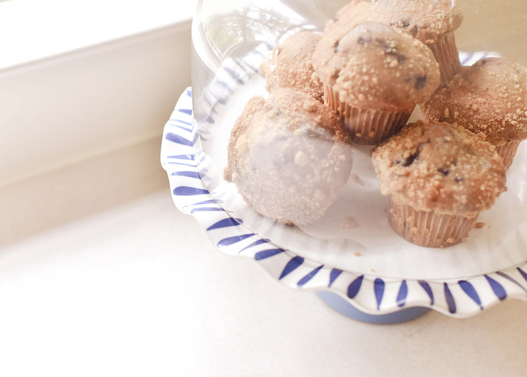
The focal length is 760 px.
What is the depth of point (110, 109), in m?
0.68
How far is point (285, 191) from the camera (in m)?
0.47
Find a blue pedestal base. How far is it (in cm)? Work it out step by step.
Location: (367, 317)
Opposite edges: (316, 294), (425, 313)
Apparent size = sqrt((425 - 316)^2 + (313 - 294)^2) = 111 px
Actual size: about 7.9 cm
Depth = focal length * actual size / apparent size = 760 * 7.9 / 111 = 54.1 cm
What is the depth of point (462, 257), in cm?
46.3
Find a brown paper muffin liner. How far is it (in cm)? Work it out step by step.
Location: (429, 226)
Opposite edges: (387, 218), (468, 233)
Apparent size = sqrt((468 - 387)^2 + (233 - 218)^2) = 82 px
Actual size: about 5.0 cm
Depth = focal length * actual size / apparent size = 760 * 5.0 / 82 = 46.3 cm
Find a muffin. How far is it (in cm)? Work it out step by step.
Location: (437, 181)
Opposite edges: (382, 194), (503, 162)
Apparent size = sqrt((503 - 382)^2 + (194 - 162)^2) = 125 px
Actual size: about 7.4 cm
Depth = focal length * actual size / apparent size = 760 * 7.4 / 125 = 45.0 cm
